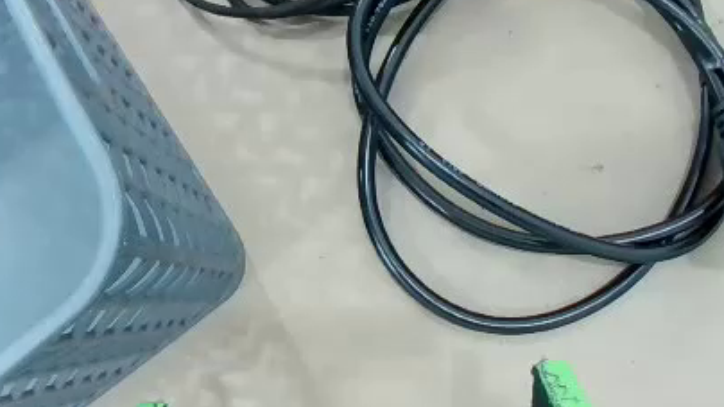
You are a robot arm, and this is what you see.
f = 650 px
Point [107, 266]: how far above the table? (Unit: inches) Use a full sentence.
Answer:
Relative to the table, the height of point [107, 266] is 5.0 inches.
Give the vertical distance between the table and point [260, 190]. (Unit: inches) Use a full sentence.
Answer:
Measured up from the table, point [260, 190] is at 0.0 inches.
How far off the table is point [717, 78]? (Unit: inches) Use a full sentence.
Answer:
Relative to the table, the height of point [717, 78] is 0.8 inches.
